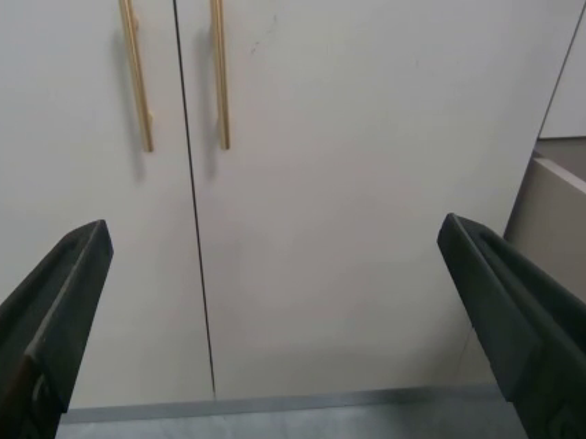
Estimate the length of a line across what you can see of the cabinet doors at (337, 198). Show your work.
Physical span: about 40.5 cm
Opposite edges: (196, 198), (515, 198)
Apparent span = 515 - 196 = 319 px
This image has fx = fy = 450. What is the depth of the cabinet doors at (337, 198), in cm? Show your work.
Distance from the camera = focal length * physical span / apparent span = 450 * 40.5 / 319 = 57.1 cm
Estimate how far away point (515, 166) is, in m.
0.539
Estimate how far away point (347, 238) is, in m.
0.581
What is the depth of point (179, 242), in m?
0.559
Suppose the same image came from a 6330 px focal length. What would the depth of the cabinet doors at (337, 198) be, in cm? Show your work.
Distance from the camera = focal length * physical span / apparent span = 6330 * 40.5 / 319 = 803.7 cm
